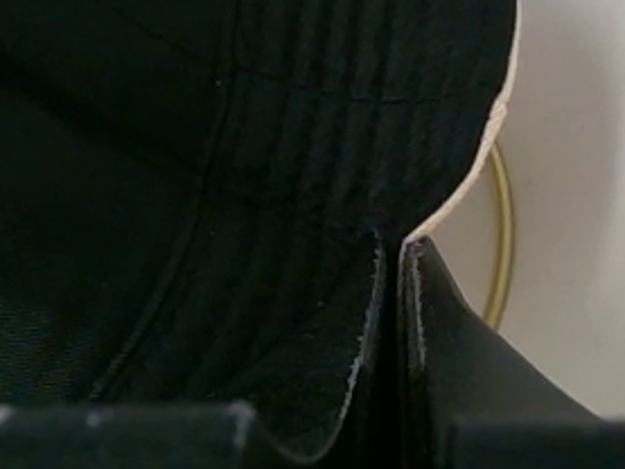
Looking through the camera, pixel (x=504, y=46) is about 17.1 cm away.
Looking through the camera, pixel (x=608, y=100) is about 23.8 cm away.
Looking through the camera, pixel (x=150, y=143) is about 17.2 cm away.
Looking through the camera, pixel (x=423, y=215) is about 16.2 cm away.
Looking through the camera, pixel (x=127, y=206) is about 16.9 cm away.
Looking through the camera, pixel (x=520, y=206) is about 25.0 cm away.
The distance from the camera to pixel (x=348, y=102) is 17.1 cm.
